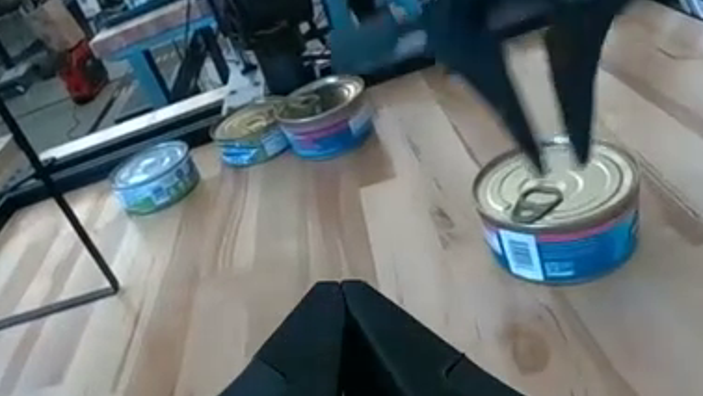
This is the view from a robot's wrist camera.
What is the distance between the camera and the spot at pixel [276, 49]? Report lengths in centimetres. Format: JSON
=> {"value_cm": 62.9}
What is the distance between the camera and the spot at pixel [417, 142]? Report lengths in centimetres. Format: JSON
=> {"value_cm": 51.7}
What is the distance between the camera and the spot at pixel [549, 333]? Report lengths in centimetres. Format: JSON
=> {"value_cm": 30.8}
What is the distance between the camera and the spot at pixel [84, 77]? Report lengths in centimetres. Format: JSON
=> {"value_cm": 365.7}
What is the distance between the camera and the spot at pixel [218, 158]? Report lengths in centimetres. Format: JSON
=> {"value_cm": 62.1}
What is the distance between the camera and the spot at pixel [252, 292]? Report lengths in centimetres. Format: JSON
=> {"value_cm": 41.1}
